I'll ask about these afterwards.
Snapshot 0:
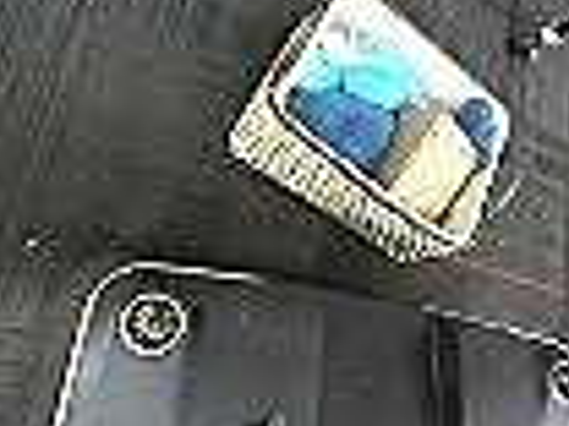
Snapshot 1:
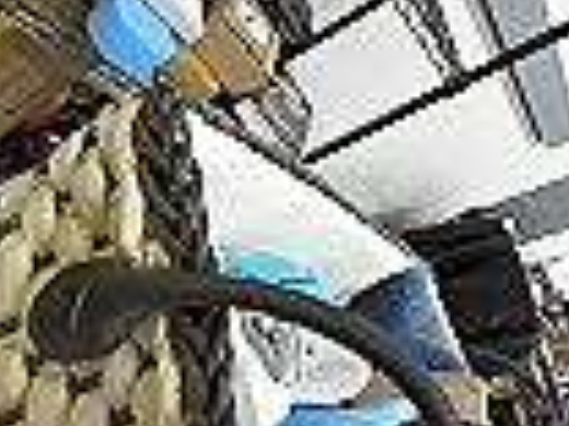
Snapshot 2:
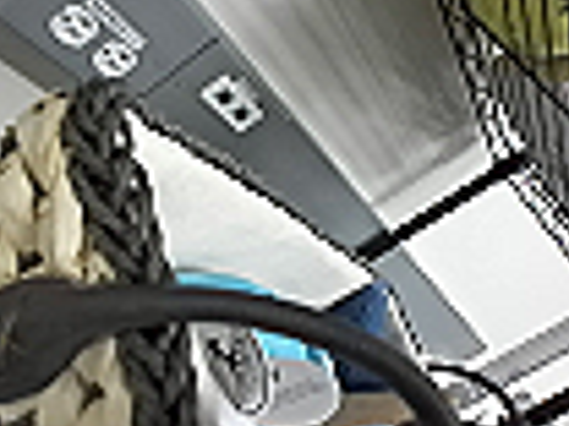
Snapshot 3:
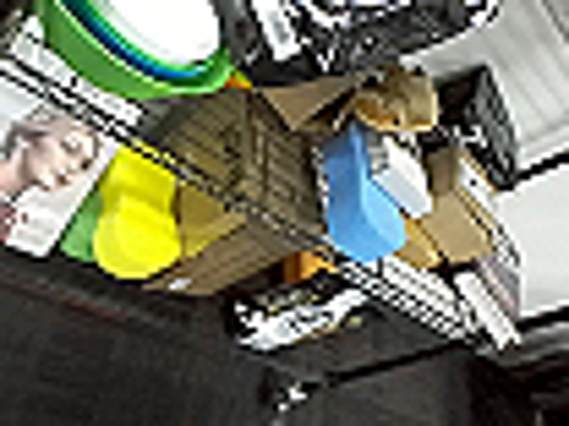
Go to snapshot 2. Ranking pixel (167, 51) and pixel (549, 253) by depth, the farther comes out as pixel (549, 253).
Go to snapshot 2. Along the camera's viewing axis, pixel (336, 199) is 0.688m out.
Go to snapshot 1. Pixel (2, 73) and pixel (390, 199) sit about 1.374m from each other.
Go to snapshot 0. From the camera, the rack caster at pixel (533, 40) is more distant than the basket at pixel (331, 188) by 0.317m.
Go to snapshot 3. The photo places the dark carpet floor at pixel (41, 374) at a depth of 0.930m.
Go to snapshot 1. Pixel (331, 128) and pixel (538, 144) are 0.750m apart.
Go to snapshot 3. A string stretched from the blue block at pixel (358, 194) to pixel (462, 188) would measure 0.208m.
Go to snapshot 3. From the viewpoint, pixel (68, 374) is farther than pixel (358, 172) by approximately 0.268m.
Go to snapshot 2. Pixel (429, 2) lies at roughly 0.549m from the camera.
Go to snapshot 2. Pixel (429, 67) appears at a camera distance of 0.618m.
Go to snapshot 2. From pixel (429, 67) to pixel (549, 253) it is 0.744m.
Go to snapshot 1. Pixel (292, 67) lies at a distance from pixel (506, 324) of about 0.985m.
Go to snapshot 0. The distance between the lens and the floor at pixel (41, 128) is 0.707m.
